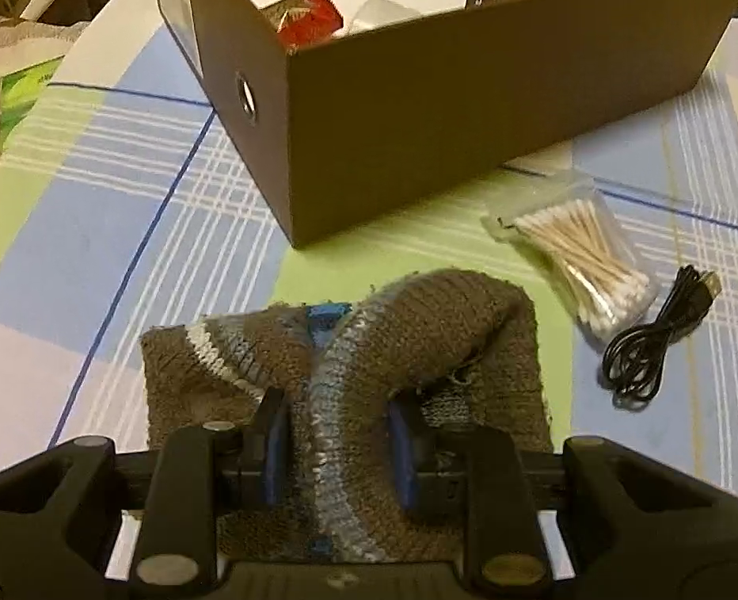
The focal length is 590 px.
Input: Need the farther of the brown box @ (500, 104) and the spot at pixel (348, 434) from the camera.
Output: The brown box @ (500, 104).
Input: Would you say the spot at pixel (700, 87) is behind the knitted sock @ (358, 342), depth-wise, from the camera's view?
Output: Yes.
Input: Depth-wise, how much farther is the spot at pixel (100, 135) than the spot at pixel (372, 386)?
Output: 172 mm.
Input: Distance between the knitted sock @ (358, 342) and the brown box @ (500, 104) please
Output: 176 mm.
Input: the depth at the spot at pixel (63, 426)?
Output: 227 mm.
